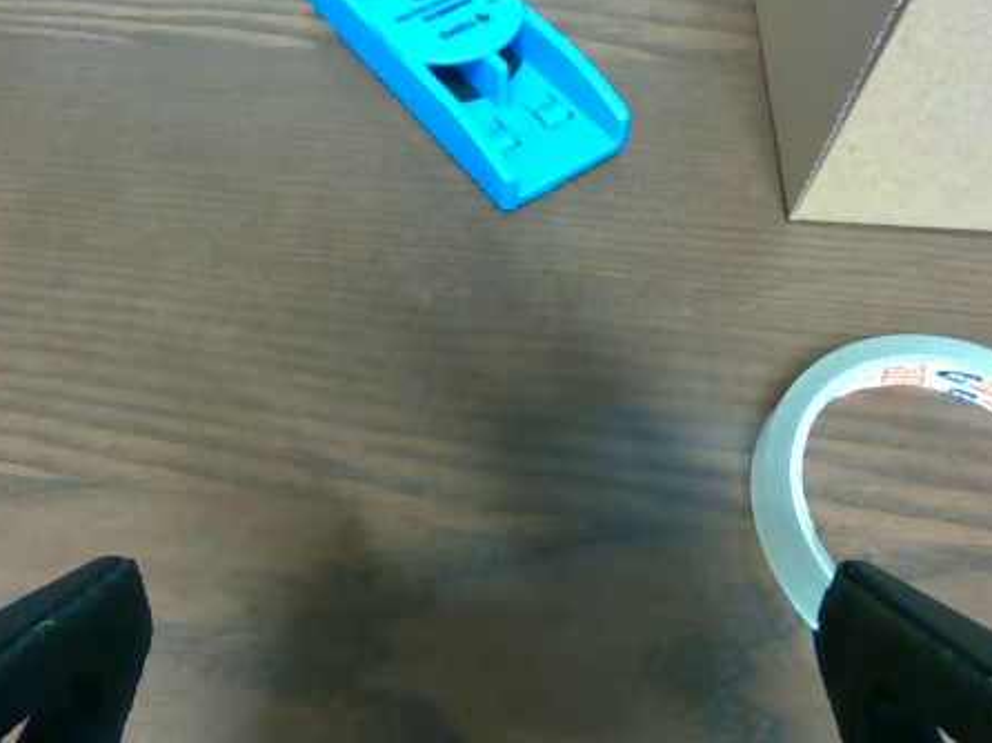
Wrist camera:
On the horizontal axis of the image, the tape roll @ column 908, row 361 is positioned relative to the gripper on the right.
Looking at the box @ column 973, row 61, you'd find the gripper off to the left in this shot.
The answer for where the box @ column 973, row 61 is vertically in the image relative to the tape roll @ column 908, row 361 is up.
